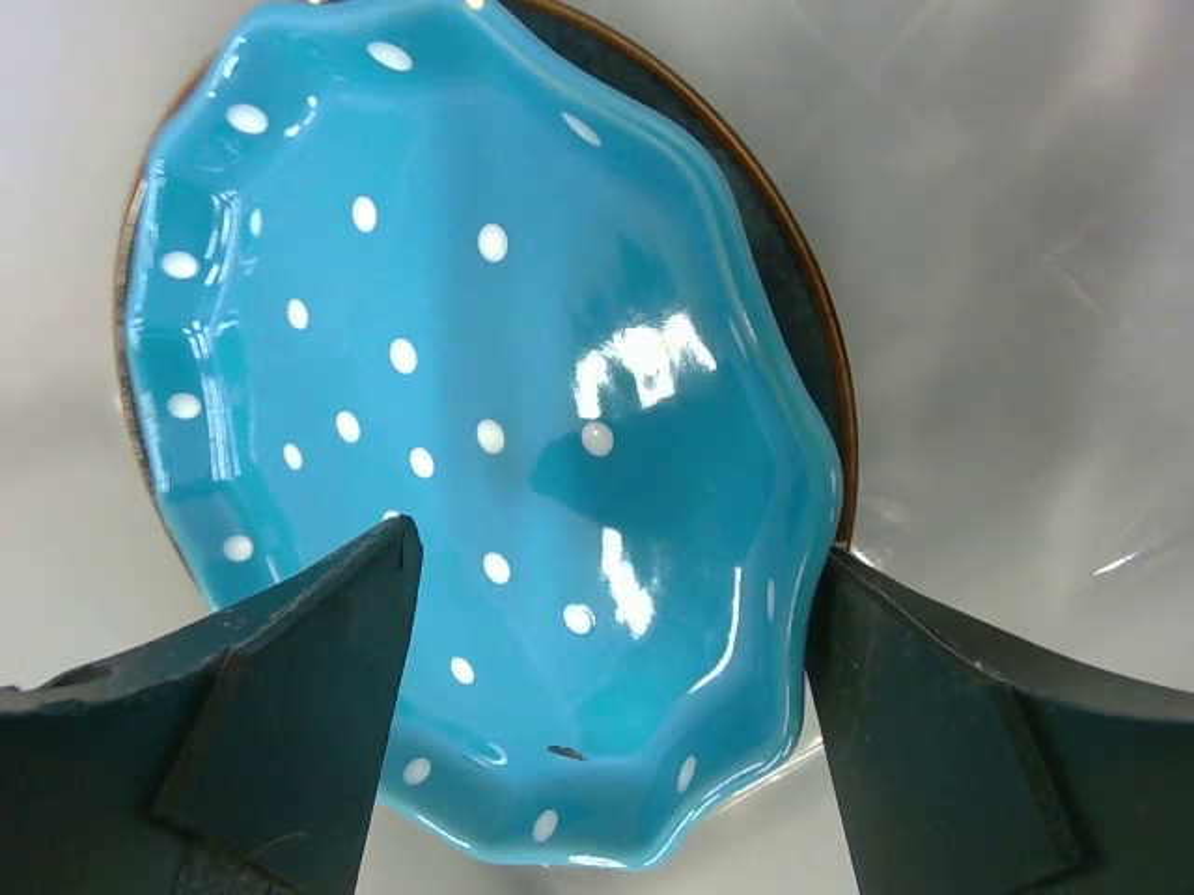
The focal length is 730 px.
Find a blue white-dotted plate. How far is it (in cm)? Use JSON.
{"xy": [444, 288], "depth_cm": 15.7}
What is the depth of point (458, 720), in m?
0.18
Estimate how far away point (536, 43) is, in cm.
12.5
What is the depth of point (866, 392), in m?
0.17
